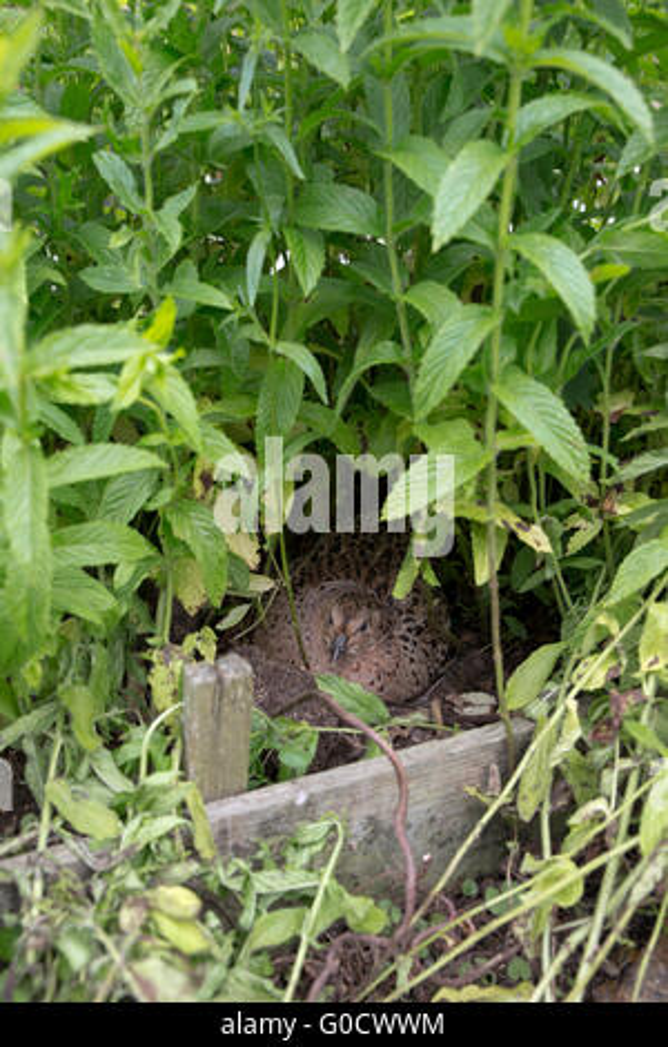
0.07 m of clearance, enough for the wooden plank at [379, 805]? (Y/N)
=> N.
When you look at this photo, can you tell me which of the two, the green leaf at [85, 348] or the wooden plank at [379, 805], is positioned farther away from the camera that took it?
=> Ranking the green leaf at [85, 348] and the wooden plank at [379, 805] by depth, the farther comes out as the wooden plank.
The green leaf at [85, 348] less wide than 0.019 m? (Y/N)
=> N.
